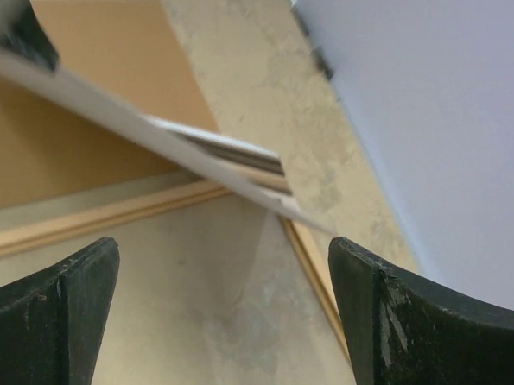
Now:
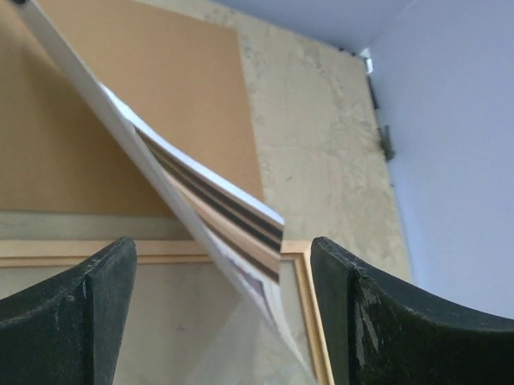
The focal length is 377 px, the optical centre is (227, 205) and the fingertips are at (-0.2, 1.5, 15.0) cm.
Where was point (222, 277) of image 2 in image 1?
[207, 213]
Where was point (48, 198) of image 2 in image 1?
[40, 190]
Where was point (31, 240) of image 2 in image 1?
[36, 225]
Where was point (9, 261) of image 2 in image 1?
[22, 244]
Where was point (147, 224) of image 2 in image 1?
[133, 185]
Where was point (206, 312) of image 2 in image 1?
[200, 244]
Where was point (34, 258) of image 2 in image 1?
[41, 237]
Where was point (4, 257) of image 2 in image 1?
[17, 242]
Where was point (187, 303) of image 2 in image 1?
[182, 241]
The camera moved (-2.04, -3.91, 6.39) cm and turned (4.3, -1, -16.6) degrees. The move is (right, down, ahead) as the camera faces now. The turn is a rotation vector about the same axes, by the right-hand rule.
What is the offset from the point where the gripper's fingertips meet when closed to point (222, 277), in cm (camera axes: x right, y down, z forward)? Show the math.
In image 1: (207, 213)
Lens distortion: small
With the camera's turn undone = (207, 213) rotated by (-4.3, 1, 16.6) degrees = (208, 236)
Parallax in y = 236 − 277 = -41 px
Pixels from centre = 236 − 205 = 31 px
Depth = (focal length × move down − pixels from centre × move ahead) ÷ parallax = (377 × (-3.91) − 31 × 6.39) ÷ (-41) = (-1474.07 − 198.09) ÷ (-41) = -1672.16 ÷ (-41) = 40.8 cm
Right of the camera = (x − centre x) × depth ÷ focal length = (222 − 227) × 40.8 ÷ 377 = -0.5 cm
Down from the camera = (y − centre y) × depth ÷ focal length = (277 − 205) × 40.8 ÷ 377 = 7.8 cm
From the fingertips = (right, down, depth) − fingertips = (-0.5, 7.8, 40.8) − (-0.2, 1.5, 15.0) = (-0.3, 6.3, 25.8) cm
Between the fingers? no
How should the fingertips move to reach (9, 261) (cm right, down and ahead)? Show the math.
In image 1: (22, 244)
Lens distortion: small
With the camera's turn undone = (22, 244) rotated by (-4.3, 1, 16.6) degrees = (23, 213)
Parallax in y = 213 − 261 = -48 px
Pixels from centre = 213 − 205 = 8 px
Depth = (focal length × move down − pixels from centre × move ahead) ÷ parallax = (377 × (-3.91) − 8 × 6.39) ÷ (-48) = (-1474.07 − 51.12) ÷ (-48) = -1525.19 ÷ (-48) = 31.8 cm
Right of the camera ≈ -18.6 cm
Down from the camera ≈ 4.7 cm
From the fingertips = (right, down, depth) − fingertips = (-18.6, 4.7, 31.8) − (-0.2, 1.5, 15.0) = (-18.4, 3.2, 16.8) cm
Between the fingers? no
